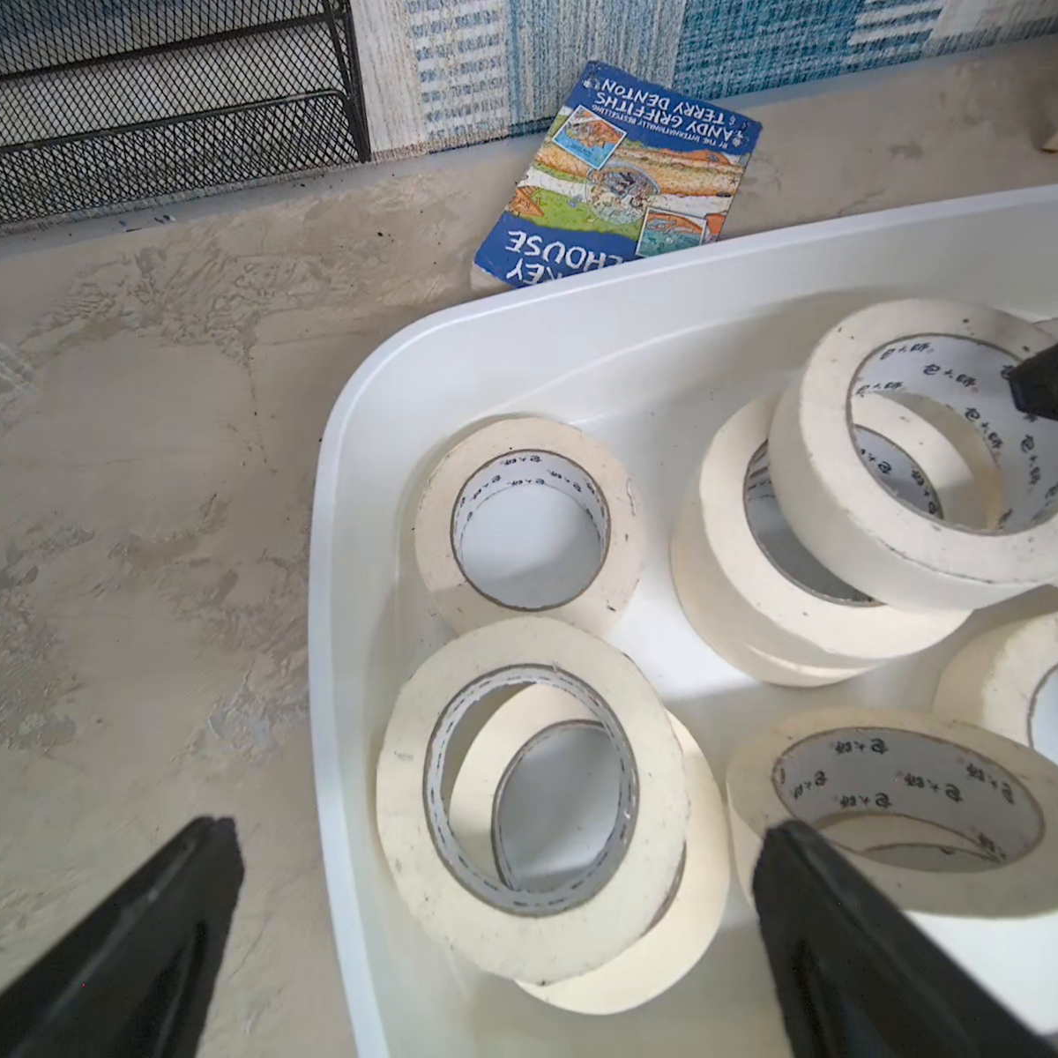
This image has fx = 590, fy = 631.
the cream masking-tape roll near (x=539, y=938) physical width (centimeters): 11.2
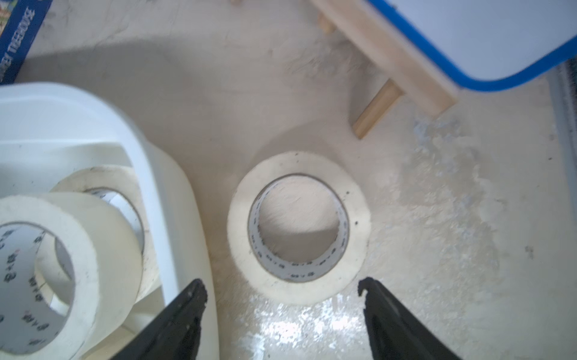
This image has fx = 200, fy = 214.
the art tape roll near (x=293, y=283) physical width (centimeters): 11.2
